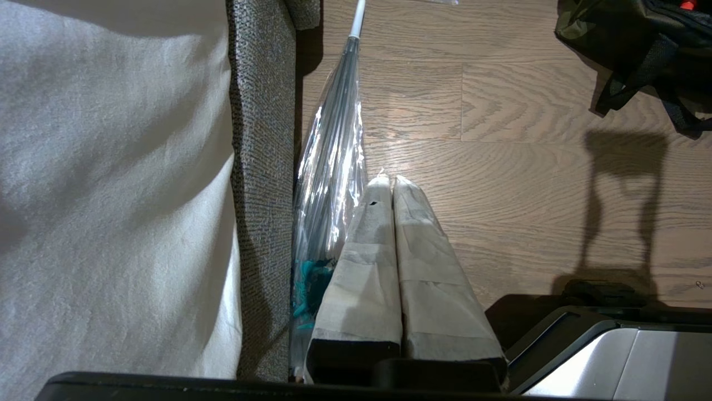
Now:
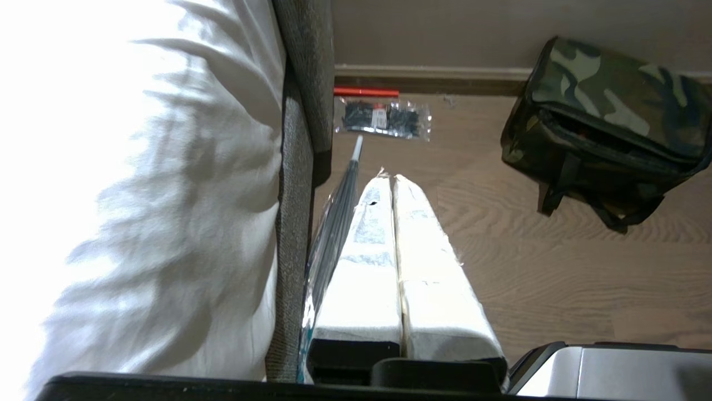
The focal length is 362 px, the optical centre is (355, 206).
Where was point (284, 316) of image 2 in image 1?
[263, 284]
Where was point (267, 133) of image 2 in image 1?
[187, 53]
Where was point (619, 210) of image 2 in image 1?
[697, 105]
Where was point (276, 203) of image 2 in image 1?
[229, 157]
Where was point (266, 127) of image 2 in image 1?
[180, 41]
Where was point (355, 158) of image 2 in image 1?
[354, 34]
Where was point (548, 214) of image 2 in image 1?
[603, 112]
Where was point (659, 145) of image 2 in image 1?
out of view
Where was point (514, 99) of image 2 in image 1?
out of view
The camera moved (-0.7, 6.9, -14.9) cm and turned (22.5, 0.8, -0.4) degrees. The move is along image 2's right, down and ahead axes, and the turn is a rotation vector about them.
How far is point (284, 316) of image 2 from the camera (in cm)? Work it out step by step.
Same point in image 1: (263, 284)
Lens distortion: small
Without the rotation = (263, 284) rotated by (-22.5, -0.8, 0.4) degrees = (238, 456)
Disparity in y = 456 - 316 = 140 px
Pixels from centre = 456 - 206 = 250 px
Depth = (focal length * move down - pixels from centre * move ahead) / disparity = (362 * 6.9 - 250 * (-14.9)) / 140 = (2497.8 - (-3725)) / 140 = 6222.8 / 140 = 44.4 cm
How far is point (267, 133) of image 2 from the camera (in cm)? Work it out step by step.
Same point in image 1: (187, 53)
Lens distortion: small
Without the rotation = (187, 53) rotated by (-22.5, -0.8, 0.4) degrees = (195, 202)
Disparity in x = 195 - 267 = -72 px
Pixels from centre = 195 - 355 = -160 px
Depth = (focal length * move right - pixels from centre * move ahead) / disparity = (362 * (-0.7) - (-160) * (-14.9)) / (-72) = (-253.4 - 2384) / (-72) = -2637.4 / (-72) = 36.6 cm
